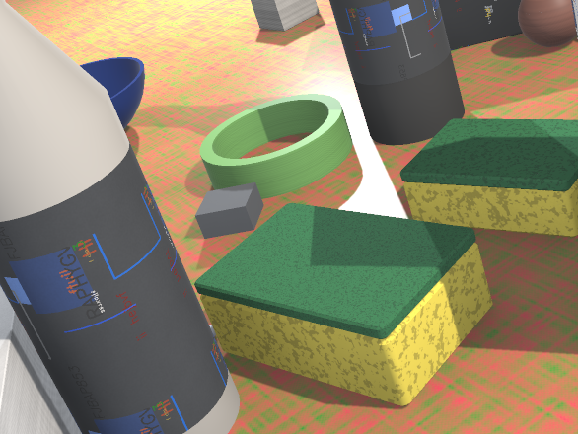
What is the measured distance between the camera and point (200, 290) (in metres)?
0.40

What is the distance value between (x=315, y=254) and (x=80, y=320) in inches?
4.27

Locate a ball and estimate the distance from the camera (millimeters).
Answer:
[547, 14], 578 millimeters

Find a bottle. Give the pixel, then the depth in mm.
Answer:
(68, 225), 310 mm

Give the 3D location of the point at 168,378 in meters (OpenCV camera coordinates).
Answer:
(-0.045, 0.060, 0.346)

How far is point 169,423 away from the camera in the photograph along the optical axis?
0.35m

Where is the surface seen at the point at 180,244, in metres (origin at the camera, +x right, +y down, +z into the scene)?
(-0.062, 0.015, 0.528)

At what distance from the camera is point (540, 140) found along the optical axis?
1.427ft

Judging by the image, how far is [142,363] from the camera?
33.8 cm

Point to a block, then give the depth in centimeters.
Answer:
(230, 210), 51.0 centimeters

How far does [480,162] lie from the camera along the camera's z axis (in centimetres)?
43.5

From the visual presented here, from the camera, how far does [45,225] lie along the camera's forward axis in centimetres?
30.8

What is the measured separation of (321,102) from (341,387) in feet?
0.83

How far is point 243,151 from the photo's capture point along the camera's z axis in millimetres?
608

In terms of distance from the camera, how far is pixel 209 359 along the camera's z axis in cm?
36.3
